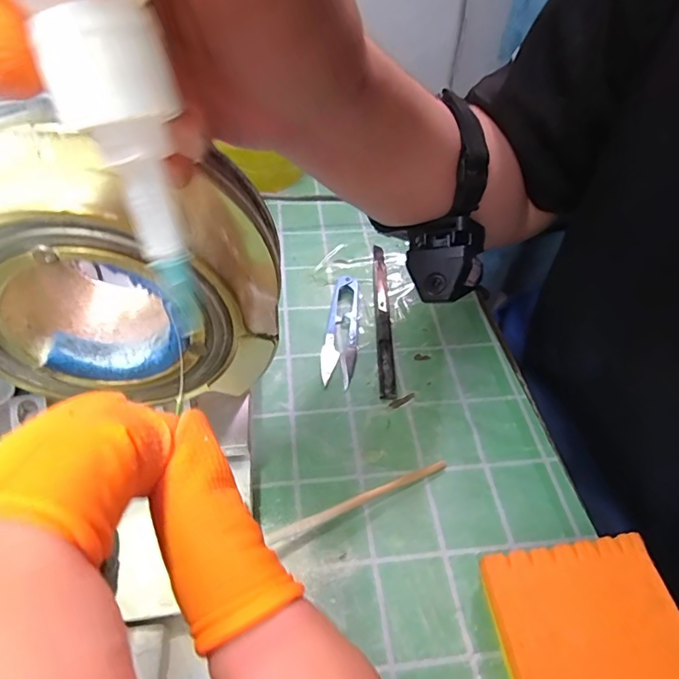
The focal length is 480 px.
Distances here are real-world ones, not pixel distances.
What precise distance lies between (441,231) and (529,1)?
0.452m

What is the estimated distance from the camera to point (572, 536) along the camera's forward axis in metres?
0.268

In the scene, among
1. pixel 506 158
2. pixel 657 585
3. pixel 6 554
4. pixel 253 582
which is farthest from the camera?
pixel 506 158

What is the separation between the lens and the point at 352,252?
42.5cm

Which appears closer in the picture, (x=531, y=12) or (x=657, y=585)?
(x=657, y=585)

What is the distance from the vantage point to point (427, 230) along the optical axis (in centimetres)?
27.3

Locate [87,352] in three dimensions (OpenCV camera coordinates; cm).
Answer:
(-9.5, 0.5, 18.3)

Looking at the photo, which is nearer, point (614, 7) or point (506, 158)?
point (614, 7)

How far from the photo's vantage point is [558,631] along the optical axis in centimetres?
20.9

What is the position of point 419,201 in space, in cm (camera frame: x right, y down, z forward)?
(4.2, -7.3, 25.4)

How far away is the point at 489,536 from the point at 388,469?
0.217 ft

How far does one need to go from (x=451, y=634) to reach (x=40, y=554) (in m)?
0.225

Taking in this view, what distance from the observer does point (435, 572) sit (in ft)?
0.833

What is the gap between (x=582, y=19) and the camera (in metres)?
0.250

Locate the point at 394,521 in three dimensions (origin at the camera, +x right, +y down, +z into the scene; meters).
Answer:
(0.031, 0.102, 0.272)

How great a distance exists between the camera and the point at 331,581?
0.821 ft

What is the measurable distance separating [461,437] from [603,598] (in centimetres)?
11.1

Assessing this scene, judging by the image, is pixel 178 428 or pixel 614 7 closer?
pixel 178 428

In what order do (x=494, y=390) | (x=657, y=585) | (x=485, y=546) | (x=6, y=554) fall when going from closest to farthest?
(x=6, y=554) < (x=657, y=585) < (x=485, y=546) < (x=494, y=390)

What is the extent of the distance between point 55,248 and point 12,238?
0.011 m

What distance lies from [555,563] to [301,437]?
0.506ft

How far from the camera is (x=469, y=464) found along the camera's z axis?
296 mm

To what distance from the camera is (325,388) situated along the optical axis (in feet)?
1.088
